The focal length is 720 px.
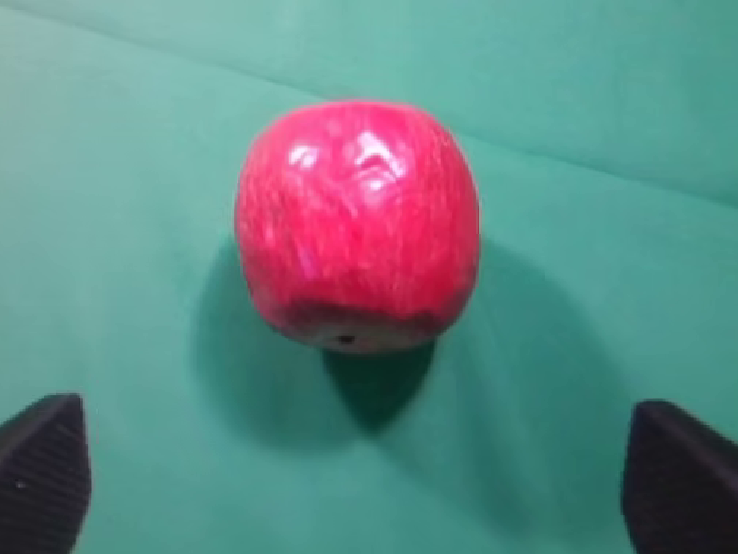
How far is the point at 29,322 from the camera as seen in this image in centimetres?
26.6

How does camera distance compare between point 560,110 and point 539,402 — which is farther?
point 560,110

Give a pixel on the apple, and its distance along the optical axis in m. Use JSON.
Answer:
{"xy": [357, 219], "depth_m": 0.197}

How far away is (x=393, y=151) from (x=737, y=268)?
15.0 centimetres

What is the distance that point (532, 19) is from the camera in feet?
0.971

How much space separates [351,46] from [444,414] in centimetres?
14.6

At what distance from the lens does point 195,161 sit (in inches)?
11.00

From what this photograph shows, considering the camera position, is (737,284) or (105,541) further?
(737,284)

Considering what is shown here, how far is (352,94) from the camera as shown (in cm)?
28.7

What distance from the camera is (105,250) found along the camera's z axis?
0.272 metres

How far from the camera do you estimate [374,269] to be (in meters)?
0.198

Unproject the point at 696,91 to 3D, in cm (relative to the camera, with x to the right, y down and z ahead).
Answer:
(12.7, -7.2, 29.1)

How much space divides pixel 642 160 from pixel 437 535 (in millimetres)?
156

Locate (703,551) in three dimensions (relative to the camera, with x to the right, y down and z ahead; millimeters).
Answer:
(44, 36, 103)

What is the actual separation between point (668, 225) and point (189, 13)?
201mm

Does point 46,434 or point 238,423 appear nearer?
point 46,434

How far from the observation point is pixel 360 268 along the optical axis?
0.648 ft

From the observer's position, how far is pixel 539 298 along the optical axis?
0.272m
